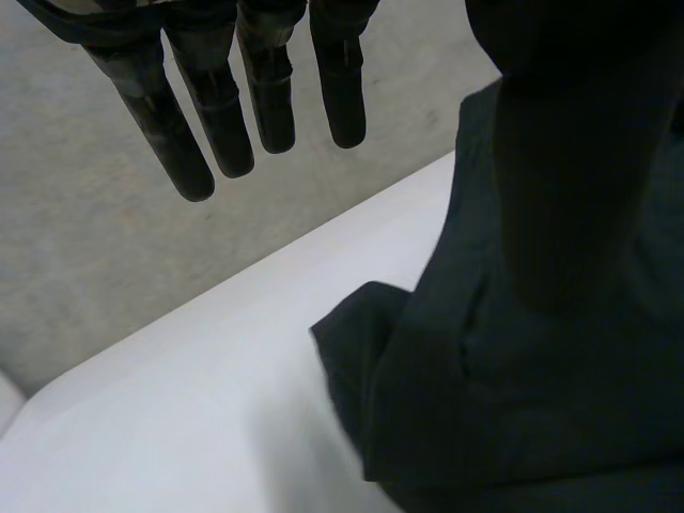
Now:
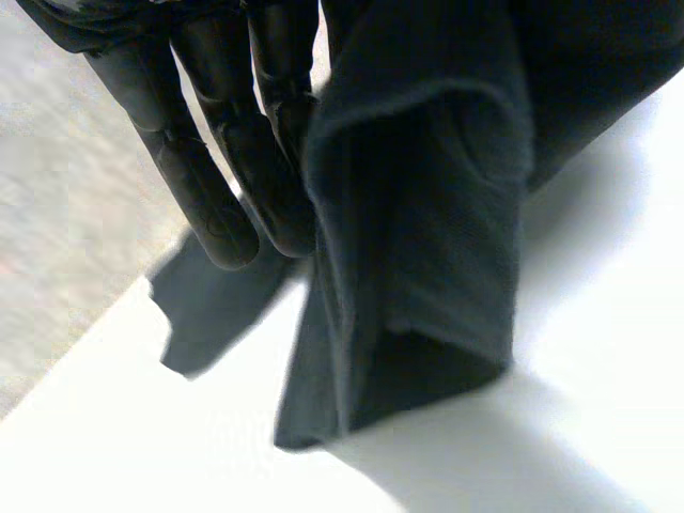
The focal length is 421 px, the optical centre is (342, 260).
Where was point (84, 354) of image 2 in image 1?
[168, 327]
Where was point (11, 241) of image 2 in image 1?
[144, 201]
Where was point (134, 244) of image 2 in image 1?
[245, 237]
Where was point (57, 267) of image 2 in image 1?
[172, 237]
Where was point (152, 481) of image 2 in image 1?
[203, 488]
